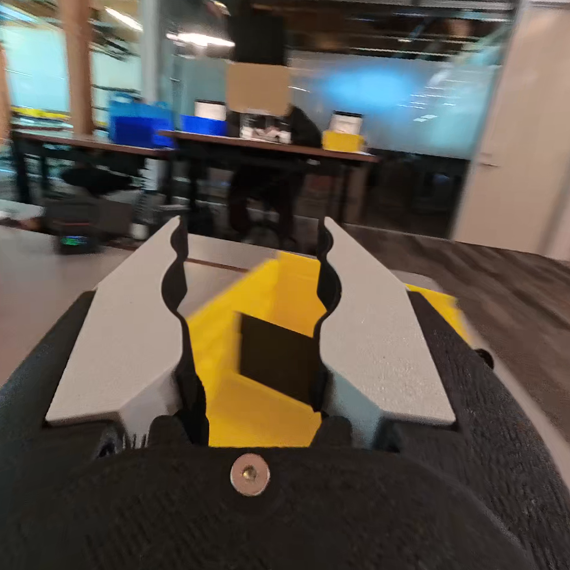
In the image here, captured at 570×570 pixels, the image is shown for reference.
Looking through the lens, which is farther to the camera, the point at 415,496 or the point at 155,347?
the point at 155,347

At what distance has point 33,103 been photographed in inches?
149.57

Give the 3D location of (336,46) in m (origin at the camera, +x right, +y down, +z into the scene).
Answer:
(0.553, -2.621, 3.370)

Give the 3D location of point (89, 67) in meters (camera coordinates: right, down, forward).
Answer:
(-1.691, -1.875, 2.465)

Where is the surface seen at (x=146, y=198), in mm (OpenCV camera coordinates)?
(-1611, -1006, 3535)

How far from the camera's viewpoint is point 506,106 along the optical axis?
3.42 metres

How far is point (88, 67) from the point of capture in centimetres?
245.2

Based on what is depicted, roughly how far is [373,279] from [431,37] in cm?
435.5

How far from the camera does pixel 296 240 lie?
2881 millimetres

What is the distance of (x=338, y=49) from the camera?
3.38 m

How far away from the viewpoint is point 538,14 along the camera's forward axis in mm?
3083

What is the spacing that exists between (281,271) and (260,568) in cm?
40.4

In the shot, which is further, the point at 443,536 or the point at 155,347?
the point at 155,347

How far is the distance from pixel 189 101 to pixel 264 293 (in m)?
4.08

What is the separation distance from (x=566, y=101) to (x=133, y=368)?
4.72m

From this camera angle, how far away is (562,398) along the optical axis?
1.59m

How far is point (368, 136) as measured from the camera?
3.69 metres

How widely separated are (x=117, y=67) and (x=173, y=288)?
16.572 ft

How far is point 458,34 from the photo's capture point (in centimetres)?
325.1

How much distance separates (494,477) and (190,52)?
1988 mm
